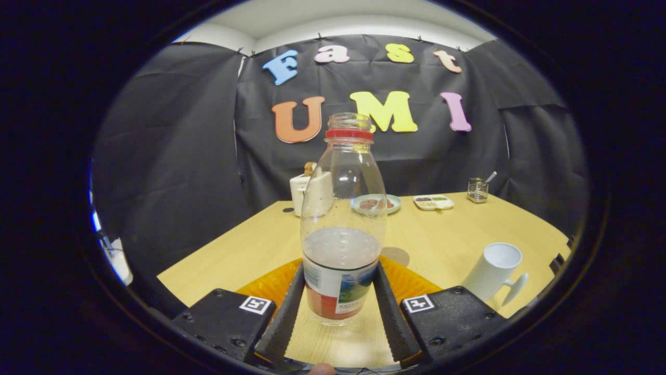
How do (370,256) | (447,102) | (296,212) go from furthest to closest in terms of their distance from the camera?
1. (447,102)
2. (296,212)
3. (370,256)

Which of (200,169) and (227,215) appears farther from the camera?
(227,215)

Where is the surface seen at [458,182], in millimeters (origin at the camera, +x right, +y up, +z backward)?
(693, 76, -806)

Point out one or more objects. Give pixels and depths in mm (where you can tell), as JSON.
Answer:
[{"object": "table", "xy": [442, 234], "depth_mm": 365}, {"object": "orange coaster", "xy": [265, 286], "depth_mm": 94}, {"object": "white cup", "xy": [494, 271]}, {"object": "juice bottle", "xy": [341, 229], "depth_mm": 99}]

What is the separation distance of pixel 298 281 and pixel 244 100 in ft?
3.885

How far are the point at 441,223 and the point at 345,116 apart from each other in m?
0.463

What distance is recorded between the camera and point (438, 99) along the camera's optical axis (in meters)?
0.741

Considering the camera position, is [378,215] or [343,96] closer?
[378,215]

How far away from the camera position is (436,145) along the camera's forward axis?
781 millimetres

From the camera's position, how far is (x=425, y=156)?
0.796 metres

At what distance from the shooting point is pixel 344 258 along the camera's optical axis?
9.8 centimetres

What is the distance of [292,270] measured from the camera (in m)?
0.126

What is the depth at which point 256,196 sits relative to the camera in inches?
36.90

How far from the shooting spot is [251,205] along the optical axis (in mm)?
951

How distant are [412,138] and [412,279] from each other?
2.866 feet

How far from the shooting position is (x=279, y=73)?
2.717ft

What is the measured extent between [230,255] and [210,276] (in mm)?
103

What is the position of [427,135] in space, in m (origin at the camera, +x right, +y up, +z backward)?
(0.487, 0.365, -0.780)
